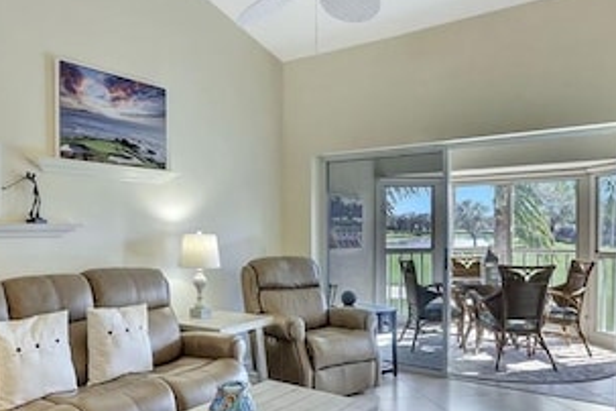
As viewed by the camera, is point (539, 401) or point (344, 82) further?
point (344, 82)

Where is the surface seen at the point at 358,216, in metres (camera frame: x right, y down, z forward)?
(0.45, 0.13, 5.32)

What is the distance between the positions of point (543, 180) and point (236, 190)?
14.0 ft

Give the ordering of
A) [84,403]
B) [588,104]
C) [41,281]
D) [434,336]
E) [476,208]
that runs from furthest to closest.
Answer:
[476,208], [434,336], [588,104], [41,281], [84,403]

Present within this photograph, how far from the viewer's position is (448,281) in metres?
4.89

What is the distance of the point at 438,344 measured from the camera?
486 cm

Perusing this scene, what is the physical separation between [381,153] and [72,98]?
2.83 metres

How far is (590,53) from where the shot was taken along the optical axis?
415 cm

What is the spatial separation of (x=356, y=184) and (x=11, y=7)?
10.9 ft

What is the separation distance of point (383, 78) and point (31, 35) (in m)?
3.01

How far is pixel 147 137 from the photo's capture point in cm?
391

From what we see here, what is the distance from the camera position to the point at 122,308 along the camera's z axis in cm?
308

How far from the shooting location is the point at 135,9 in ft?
12.8

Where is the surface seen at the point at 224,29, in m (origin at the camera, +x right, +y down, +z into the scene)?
(-0.78, -1.55, 4.78)

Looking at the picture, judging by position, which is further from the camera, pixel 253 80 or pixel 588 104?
pixel 253 80

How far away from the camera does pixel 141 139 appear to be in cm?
385

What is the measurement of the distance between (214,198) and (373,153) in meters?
1.57

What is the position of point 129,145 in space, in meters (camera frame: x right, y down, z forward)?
(-1.33, -0.43, 3.74)

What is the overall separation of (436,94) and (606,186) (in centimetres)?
312

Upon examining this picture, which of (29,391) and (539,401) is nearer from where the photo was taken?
(29,391)

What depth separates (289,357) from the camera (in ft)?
12.7

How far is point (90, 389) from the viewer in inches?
99.5

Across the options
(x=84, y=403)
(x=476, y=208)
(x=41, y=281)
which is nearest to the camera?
(x=84, y=403)
